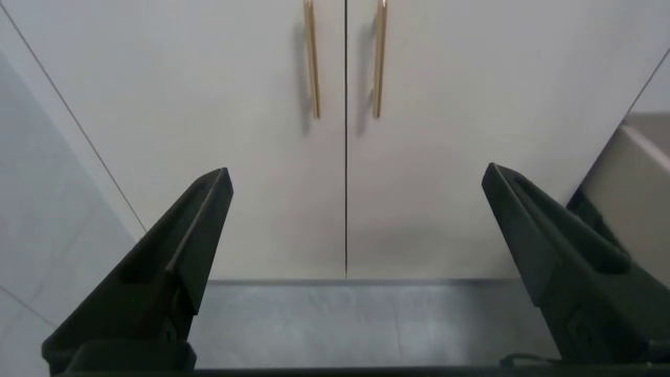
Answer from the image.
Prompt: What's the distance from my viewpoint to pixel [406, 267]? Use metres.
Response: About 0.714 m

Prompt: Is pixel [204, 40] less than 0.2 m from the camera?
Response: Nope

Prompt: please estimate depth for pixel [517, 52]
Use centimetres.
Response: About 40.2 cm

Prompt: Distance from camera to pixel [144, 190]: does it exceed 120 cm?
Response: Nope

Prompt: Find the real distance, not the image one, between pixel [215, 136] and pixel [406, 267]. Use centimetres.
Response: About 46.3 cm

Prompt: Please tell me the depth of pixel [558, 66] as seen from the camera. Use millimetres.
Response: About 416 mm

